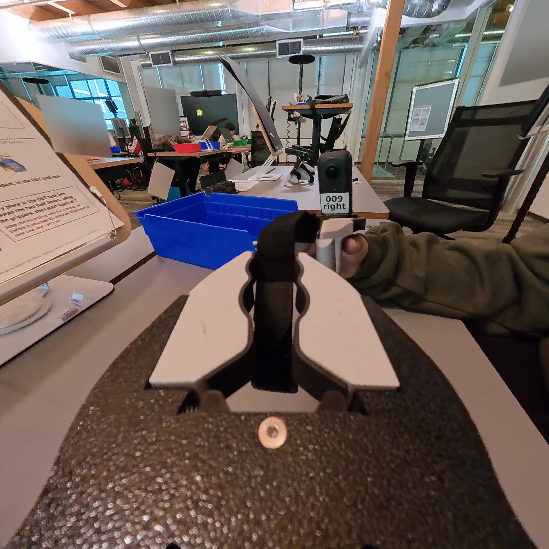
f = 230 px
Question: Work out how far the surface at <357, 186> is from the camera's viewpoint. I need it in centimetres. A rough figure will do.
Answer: 110 cm.

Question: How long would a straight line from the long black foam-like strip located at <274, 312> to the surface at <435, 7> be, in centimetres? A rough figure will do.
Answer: 569 cm.

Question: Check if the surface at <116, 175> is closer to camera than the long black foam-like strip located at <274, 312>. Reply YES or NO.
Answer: NO.

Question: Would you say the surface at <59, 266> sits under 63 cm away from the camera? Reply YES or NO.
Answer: YES.

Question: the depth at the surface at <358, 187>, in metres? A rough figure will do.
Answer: 1.10 m.

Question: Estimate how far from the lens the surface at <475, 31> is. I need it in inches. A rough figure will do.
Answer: 135 in.

